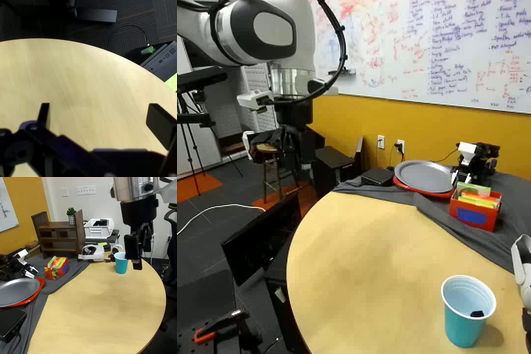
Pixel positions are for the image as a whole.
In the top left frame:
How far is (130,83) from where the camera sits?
0.480 m

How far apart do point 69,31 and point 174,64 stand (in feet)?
2.511

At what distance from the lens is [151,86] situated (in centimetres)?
48.4

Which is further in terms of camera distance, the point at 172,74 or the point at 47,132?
the point at 172,74

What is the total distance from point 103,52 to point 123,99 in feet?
0.435

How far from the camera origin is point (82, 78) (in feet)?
1.537

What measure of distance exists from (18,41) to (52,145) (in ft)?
1.354

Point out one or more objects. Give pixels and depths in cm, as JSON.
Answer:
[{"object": "table", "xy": [65, 73], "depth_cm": 46.4}]

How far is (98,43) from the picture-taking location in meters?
1.294

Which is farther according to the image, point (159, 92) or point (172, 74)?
point (172, 74)

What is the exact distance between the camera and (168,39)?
51.71 inches

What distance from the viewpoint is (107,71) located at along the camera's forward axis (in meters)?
0.470

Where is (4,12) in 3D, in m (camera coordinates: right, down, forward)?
(-0.592, -0.538, 1.207)

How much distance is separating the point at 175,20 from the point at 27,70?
1184 millimetres

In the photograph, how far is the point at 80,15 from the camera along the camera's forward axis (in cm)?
121.8

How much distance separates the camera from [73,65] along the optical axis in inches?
18.15

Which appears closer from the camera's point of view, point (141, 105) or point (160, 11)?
point (141, 105)

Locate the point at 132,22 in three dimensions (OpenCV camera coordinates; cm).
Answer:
(29.1, -45.1, 128.0)
